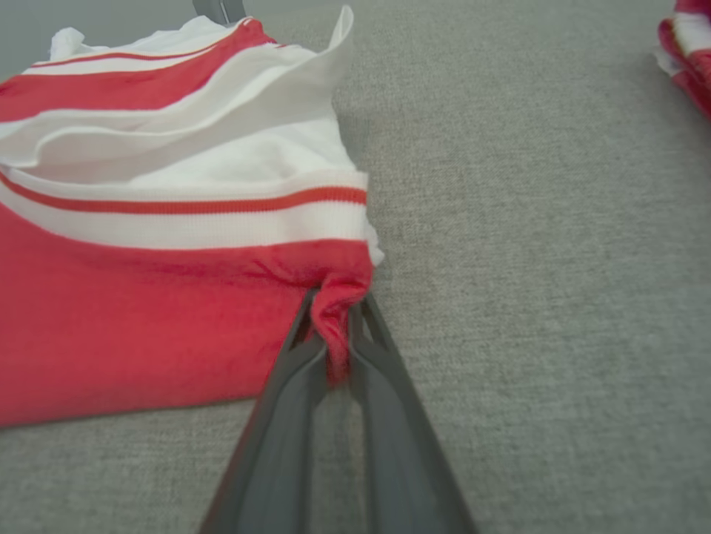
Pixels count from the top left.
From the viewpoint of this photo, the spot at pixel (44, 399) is 96 mm away.
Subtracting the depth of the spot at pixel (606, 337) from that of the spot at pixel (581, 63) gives 76 mm.
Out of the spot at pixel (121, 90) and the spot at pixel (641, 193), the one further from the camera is the spot at pixel (121, 90).
